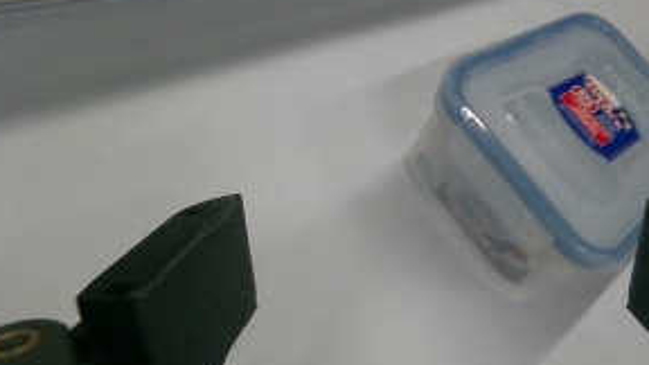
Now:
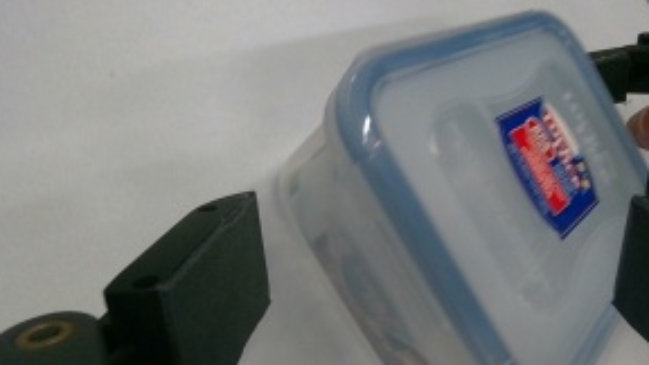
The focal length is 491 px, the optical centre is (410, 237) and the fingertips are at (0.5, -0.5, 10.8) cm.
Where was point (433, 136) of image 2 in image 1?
[505, 104]
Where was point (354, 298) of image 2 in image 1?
[470, 221]
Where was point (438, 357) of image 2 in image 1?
[526, 240]
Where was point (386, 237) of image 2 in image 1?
[482, 169]
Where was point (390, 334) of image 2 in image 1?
[495, 238]
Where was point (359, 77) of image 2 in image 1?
[451, 77]
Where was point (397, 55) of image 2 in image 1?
[474, 59]
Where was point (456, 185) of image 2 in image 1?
[525, 134]
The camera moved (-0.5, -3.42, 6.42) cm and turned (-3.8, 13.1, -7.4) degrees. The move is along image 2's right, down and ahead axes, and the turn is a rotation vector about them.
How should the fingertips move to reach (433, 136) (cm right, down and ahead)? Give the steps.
In image 1: (505, 104)
Lens distortion: small
With the camera's turn undone = (505, 104) rotated by (3.8, -13.1, 7.4) degrees = (411, 78)
Shift in y = 78 - 136 = -58 px
Pixels from centre = 78 - 237 = -159 px
Depth = (focal length * move down - pixels from centre * move ahead) / shift = (491 * (-3.42) - (-159) * 6.42) / (-58) = (-1679.22 - (-1020.78)) / (-58) = -658.44 / (-58) = 11.4 cm
Right of the camera = (x - centre x) * depth / focal length = (433 - 410) * 11.4 / 491 = 0.5 cm
Down from the camera = (y - centre y) * depth / focal length = (136 - 237) * 11.4 / 491 = -2.3 cm
Offset = (right, down, depth) - fingertips = (0.5, -2.3, 11.4) - (0.5, -0.5, 10.8) = (0.0, -1.8, 0.6) cm
Is that point where the fingertips would close? maybe
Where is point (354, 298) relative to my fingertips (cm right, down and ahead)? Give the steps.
In image 1: (470, 221)
Lens distortion: small
With the camera's turn undone = (470, 221) rotated by (3.8, -13.1, 7.4) degrees = (361, 189)
Shift in y = 189 - 298 = -109 px
Pixels from centre = 189 - 237 = -48 px
Depth = (focal length * move down - pixels from centre * move ahead) / shift = (491 * (-3.42) - (-48) * 6.42) / (-109) = (-1679.22 - (-308.16)) / (-109) = -1371.06 / (-109) = 12.6 cm
Right of the camera = (x - centre x) * depth / focal length = (354 - 410) * 12.6 / 491 = -1.4 cm
Down from the camera = (y - centre y) * depth / focal length = (298 - 237) * 12.6 / 491 = 1.6 cm
Offset = (right, down, depth) - fingertips = (-1.4, 1.6, 12.6) - (0.5, -0.5, 10.8) = (-1.9, 2.1, 1.8) cm
Is that point where the fingertips would close? no
